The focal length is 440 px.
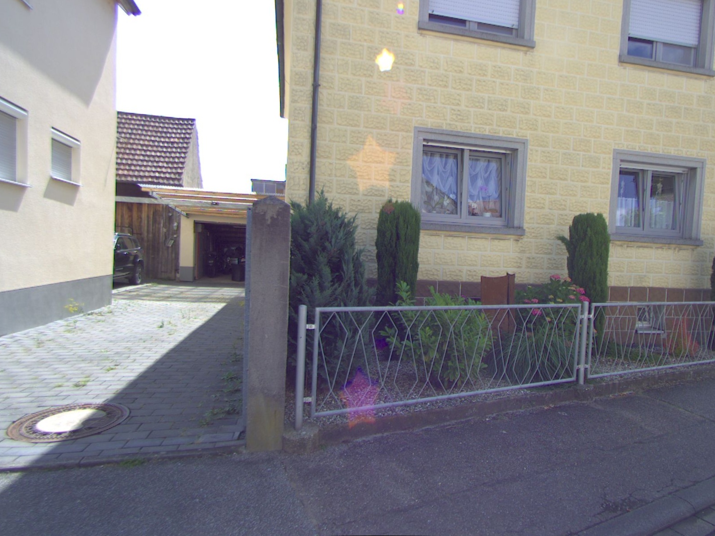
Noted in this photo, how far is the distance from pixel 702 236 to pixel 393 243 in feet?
20.0

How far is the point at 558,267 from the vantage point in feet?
23.5

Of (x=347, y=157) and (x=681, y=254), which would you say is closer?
(x=347, y=157)

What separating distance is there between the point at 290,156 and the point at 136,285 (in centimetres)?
1069

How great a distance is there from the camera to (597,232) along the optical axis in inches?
245

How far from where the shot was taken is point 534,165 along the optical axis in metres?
6.96

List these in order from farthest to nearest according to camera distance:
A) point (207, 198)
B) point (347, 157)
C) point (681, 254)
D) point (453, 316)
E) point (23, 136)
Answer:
point (207, 198) > point (681, 254) > point (23, 136) > point (347, 157) > point (453, 316)

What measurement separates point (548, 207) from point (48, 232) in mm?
8477

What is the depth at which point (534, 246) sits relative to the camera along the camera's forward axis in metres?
7.05

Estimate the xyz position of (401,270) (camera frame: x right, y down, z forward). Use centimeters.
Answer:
(57, 2, 557)

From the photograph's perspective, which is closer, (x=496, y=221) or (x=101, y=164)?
(x=496, y=221)

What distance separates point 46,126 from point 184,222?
40.2 feet

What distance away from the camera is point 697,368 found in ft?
18.1

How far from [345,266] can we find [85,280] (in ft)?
25.2

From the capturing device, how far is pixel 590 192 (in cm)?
715

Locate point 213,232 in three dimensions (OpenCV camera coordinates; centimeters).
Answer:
(-854, -203, 2685)

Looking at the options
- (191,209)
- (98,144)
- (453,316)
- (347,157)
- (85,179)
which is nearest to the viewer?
(453,316)

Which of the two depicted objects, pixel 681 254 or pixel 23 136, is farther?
pixel 681 254

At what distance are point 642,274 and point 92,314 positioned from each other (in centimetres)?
1005

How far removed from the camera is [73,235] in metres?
8.80

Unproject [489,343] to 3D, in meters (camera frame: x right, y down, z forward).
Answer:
(1.60, 0.88, 5.25)

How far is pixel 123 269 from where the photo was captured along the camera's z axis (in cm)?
1580

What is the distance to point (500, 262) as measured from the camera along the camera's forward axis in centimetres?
696
